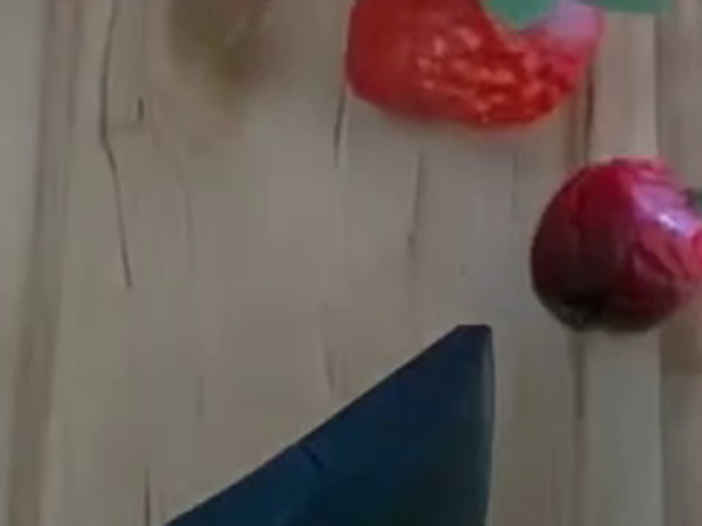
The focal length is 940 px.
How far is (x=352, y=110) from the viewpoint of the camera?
143 millimetres

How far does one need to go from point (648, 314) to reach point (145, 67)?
0.090 meters

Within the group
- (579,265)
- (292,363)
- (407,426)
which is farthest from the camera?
(292,363)

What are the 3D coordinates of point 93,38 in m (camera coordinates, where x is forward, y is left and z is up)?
(0.163, 0.040, 0.037)

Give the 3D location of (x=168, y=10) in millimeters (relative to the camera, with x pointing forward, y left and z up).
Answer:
(157, 28, 40)

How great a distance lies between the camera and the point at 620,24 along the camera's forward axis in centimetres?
13.3

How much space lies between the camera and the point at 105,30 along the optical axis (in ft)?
0.532

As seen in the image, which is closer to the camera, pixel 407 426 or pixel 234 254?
pixel 407 426

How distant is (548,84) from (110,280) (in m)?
0.075

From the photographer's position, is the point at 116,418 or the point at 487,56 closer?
the point at 487,56

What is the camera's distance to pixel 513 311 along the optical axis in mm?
134

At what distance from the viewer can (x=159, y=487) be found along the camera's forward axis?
0.486 feet

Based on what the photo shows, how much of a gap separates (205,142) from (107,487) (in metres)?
0.053

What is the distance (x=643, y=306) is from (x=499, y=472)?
34 mm

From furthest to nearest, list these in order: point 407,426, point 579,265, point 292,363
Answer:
point 292,363 > point 579,265 > point 407,426

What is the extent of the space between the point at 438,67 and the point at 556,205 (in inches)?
0.93

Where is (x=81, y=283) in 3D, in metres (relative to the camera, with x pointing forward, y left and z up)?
(0.157, 0.040, -0.003)

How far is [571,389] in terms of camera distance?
130 millimetres

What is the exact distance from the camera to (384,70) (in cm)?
12.7

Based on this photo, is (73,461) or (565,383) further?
(73,461)

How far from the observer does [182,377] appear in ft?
0.491

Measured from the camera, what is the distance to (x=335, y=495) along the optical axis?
0.069 m
